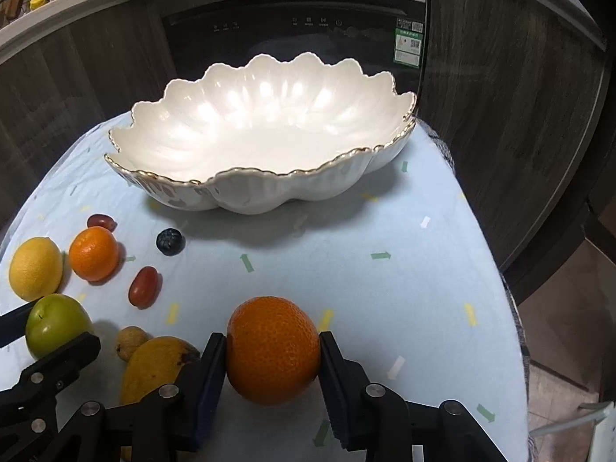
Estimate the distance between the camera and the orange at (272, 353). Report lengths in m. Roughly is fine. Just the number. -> 0.09
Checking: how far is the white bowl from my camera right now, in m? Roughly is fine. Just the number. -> 0.27
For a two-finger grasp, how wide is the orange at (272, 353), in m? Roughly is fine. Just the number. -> 0.04
